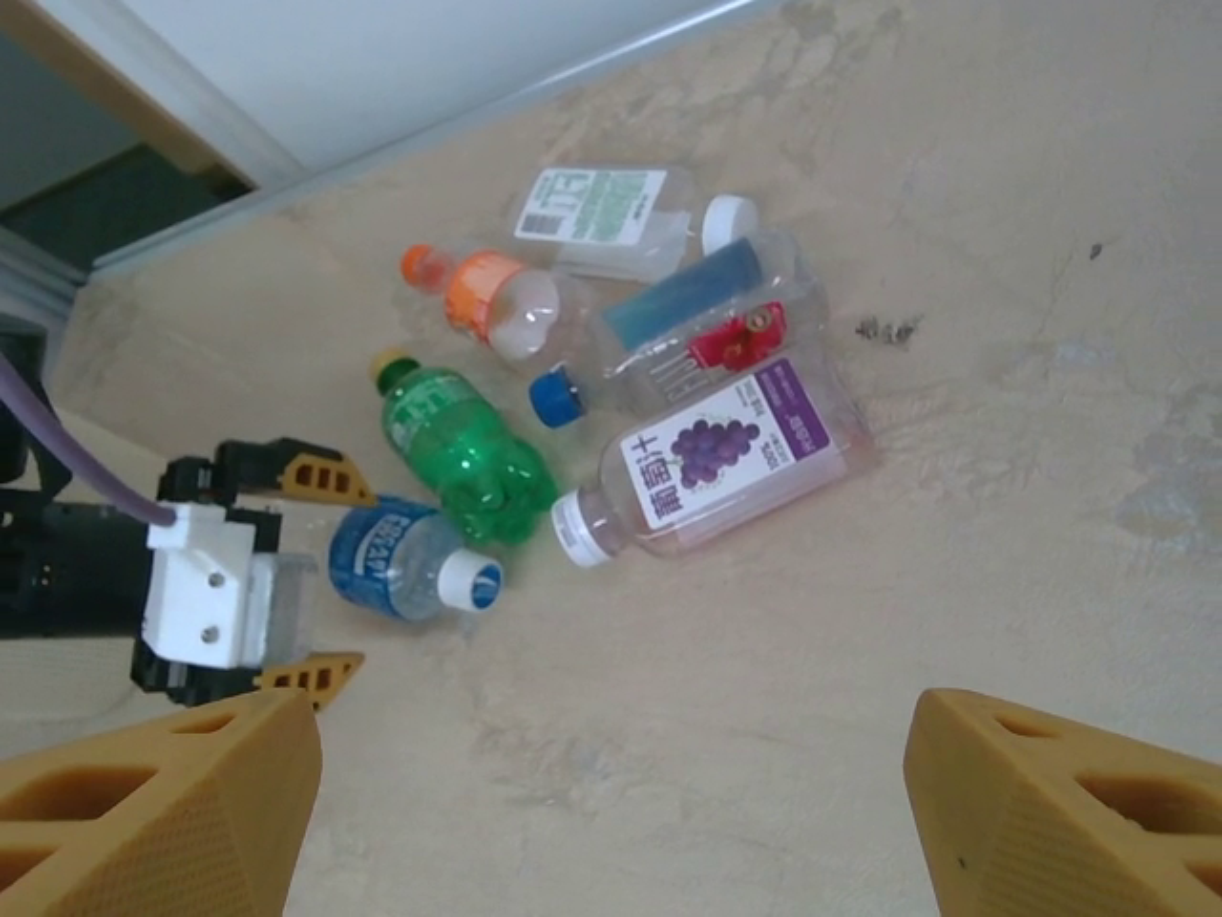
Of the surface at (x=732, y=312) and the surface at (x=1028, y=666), the surface at (x=1028, y=666) is lower.
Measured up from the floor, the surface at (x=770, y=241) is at 0.042 meters.
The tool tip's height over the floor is 0.270 meters.
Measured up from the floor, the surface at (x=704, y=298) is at 0.054 meters.
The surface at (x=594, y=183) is 0.041 meters above the floor.
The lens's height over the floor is 0.360 meters.
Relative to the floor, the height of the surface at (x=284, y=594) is 0.159 meters.
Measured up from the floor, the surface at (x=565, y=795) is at 0.000 meters.
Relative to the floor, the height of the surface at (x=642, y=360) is 0.047 meters.
